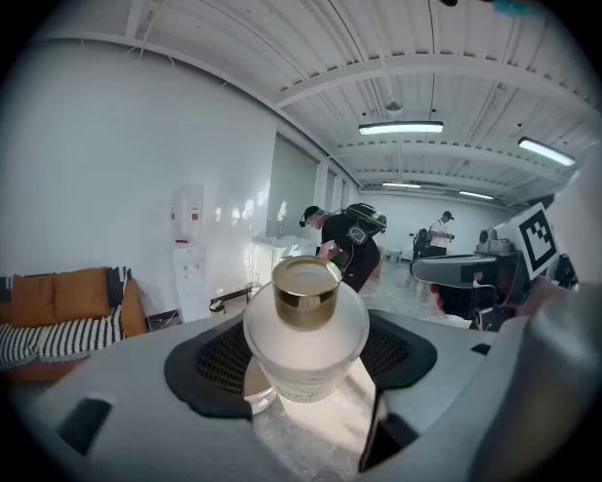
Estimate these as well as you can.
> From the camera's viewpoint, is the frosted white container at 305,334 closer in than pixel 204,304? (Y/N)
Y
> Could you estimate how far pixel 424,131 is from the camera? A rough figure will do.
4 ft
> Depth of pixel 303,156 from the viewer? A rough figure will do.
9 ft
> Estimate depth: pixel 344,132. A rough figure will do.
8 ft
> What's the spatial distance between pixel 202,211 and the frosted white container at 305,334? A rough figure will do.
6 ft
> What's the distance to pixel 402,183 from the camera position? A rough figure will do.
13 ft
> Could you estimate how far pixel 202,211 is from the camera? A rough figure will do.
5 ft
